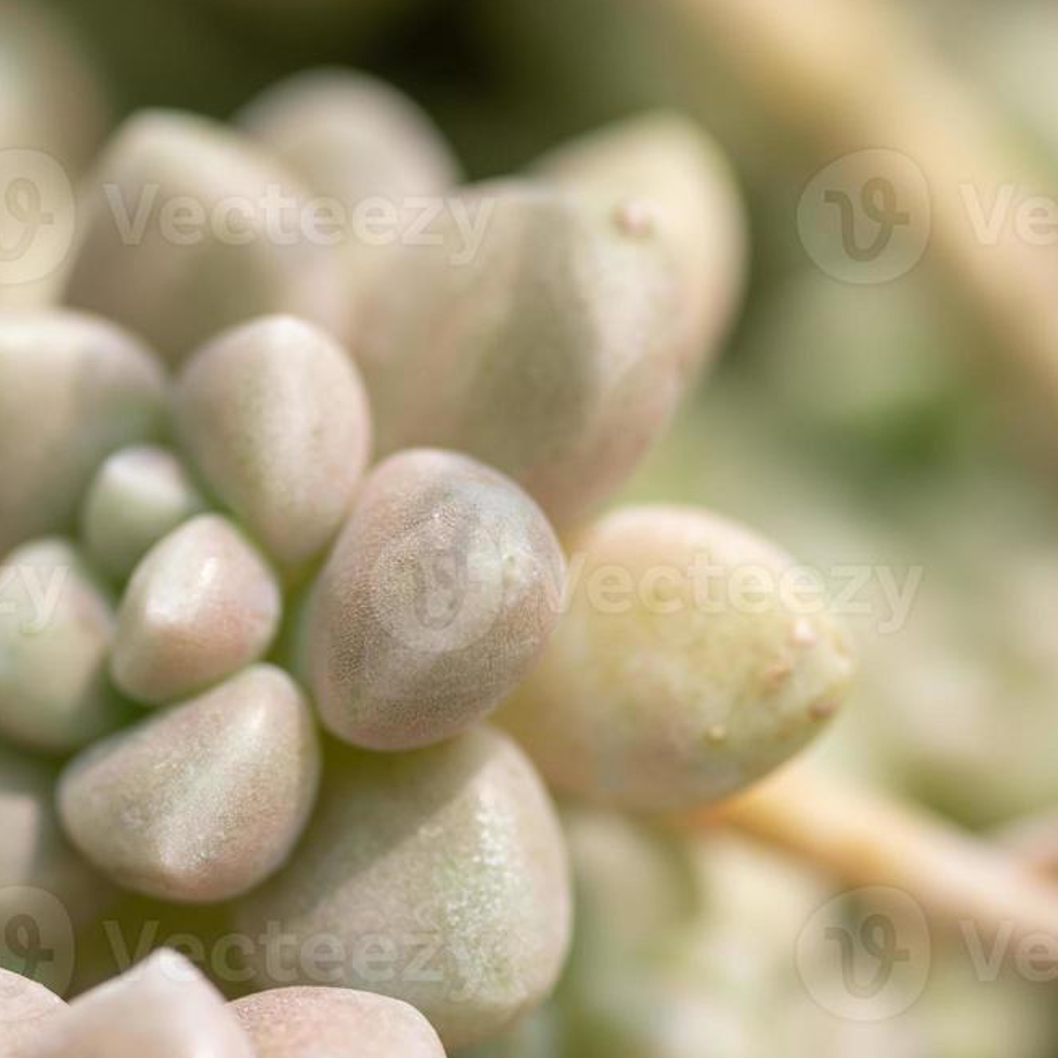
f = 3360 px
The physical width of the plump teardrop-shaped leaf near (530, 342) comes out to 0.01 meters.
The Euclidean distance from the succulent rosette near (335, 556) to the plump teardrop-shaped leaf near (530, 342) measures 0.01 meters.
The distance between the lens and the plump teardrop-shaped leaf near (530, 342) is 0.10 meters.
